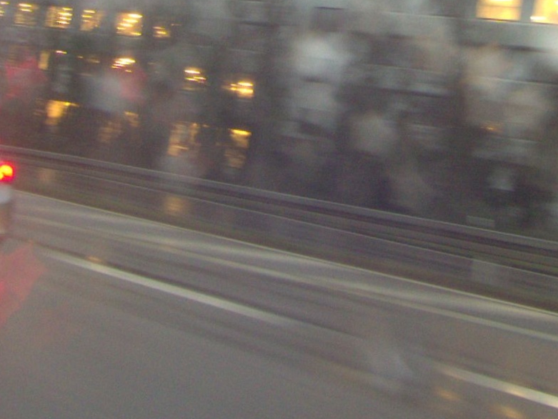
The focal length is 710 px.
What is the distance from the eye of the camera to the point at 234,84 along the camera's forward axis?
39645 millimetres

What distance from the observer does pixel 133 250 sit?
8.80m

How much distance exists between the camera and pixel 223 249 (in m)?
9.87

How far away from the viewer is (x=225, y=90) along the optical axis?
4064 cm

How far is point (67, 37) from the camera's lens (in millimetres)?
37295

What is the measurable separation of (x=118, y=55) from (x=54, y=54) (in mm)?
4522

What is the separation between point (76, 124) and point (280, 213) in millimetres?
29348

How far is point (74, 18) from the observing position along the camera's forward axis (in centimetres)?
3731

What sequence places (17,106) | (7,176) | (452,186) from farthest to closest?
(17,106) > (452,186) > (7,176)

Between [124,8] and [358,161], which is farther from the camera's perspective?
[124,8]

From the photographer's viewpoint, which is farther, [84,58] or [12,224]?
[84,58]

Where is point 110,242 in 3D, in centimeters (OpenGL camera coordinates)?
(-213, -39, -917)

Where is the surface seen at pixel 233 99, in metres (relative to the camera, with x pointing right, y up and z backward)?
(-2.10, 4.96, -32.94)

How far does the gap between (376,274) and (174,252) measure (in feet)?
8.70

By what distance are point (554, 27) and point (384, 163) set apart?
1908 cm

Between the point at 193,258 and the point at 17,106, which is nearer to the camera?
the point at 193,258

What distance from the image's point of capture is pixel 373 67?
1522 inches

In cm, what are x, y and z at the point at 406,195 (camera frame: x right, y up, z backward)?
(552, 57, -3014)

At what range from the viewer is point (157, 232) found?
1076cm

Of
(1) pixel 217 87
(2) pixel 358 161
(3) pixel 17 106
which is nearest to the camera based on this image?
(2) pixel 358 161

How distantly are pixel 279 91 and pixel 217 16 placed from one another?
5.98m

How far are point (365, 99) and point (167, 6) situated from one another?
36.6 ft

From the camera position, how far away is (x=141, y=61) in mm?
40363
